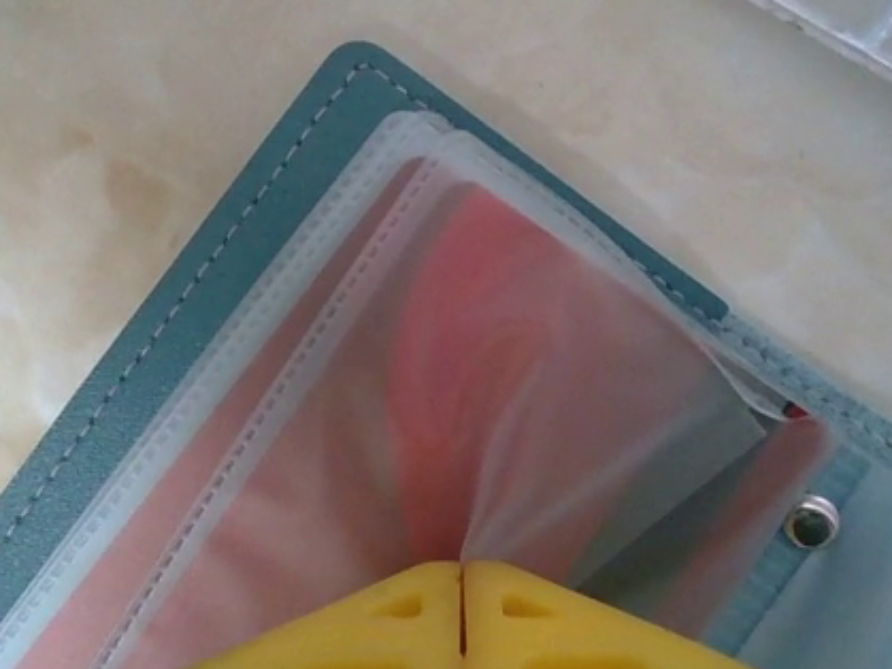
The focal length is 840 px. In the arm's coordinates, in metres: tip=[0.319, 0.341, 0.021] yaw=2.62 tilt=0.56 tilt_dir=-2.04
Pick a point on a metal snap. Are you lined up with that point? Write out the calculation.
Metal snap: at (812, 523)
Where the gripper would land: (459, 584)
Offset right in the image ≈ 0.044 m
Offset up in the image ≈ 0.008 m
Image right, in the arm's axes = (cos(yaw), sin(yaw)) = (cos(2.62), sin(2.62)) = (-0.867, 0.498)
Image up, in the arm's axes = (-sin(yaw), cos(yaw)) = (-0.498, -0.867)
Move = offset right * image right + offset up * image up = 0.044 * (-0.867, 0.498) + 0.008 * (-0.498, -0.867) = (-0.042, 0.015) m
Goal = tip + move = (0.319, 0.341) + (-0.042, 0.015) = (0.277, 0.356) m
Length of the move = sqrt((-0.042)^2 + 0.015^2) = 0.045 m
Lined up (within 0.02 m)? 0.045 >= 0.02, so no
